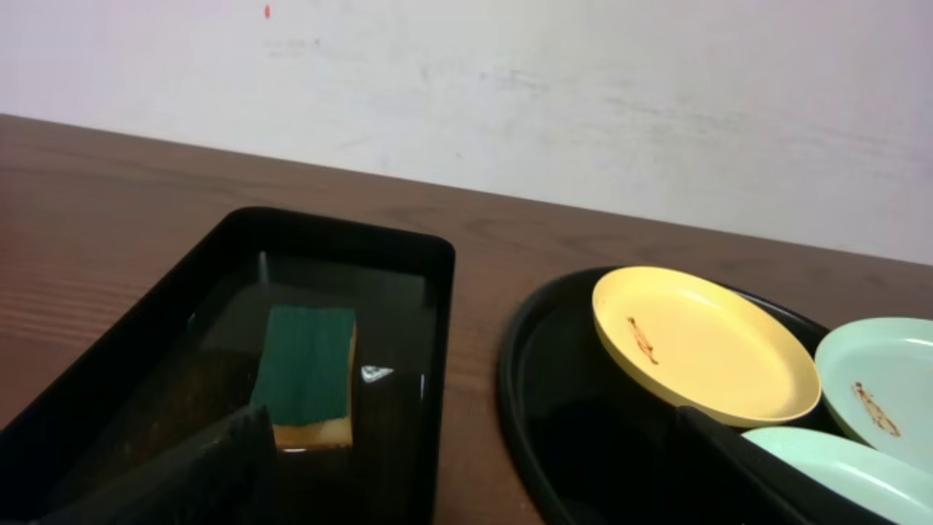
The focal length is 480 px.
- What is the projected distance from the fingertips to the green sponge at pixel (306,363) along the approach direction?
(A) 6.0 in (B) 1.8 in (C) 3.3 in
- A
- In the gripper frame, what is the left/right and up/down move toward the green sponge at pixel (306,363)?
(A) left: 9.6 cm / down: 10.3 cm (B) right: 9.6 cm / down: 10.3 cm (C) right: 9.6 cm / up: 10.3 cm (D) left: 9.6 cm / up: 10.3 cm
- A
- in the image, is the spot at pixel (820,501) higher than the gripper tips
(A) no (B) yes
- A
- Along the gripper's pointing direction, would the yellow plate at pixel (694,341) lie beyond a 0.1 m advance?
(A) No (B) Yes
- B
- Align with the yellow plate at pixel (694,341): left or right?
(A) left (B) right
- B
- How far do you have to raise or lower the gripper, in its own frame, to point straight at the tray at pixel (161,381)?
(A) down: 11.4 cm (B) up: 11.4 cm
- A
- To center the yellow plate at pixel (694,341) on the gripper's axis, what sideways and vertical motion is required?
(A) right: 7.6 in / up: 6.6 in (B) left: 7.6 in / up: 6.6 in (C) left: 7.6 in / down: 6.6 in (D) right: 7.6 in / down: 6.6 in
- D
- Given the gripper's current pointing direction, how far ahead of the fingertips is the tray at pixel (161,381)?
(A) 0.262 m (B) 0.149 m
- B
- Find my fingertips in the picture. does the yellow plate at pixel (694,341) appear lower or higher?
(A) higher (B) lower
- A
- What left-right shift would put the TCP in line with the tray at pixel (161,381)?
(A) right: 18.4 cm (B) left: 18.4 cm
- B
